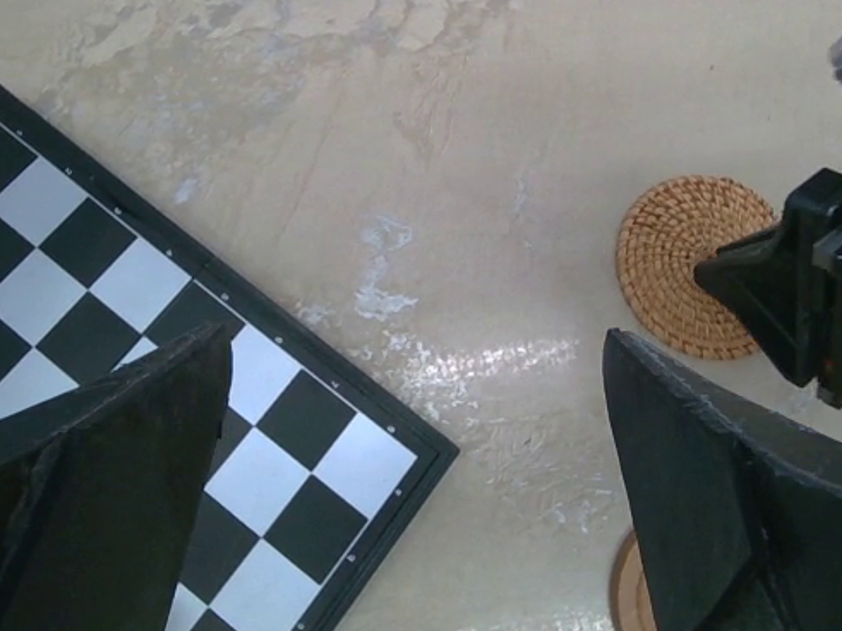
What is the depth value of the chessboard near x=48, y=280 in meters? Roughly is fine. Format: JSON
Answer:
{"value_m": 0.33}
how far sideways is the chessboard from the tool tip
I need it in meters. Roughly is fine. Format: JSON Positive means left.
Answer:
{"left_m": 0.19}
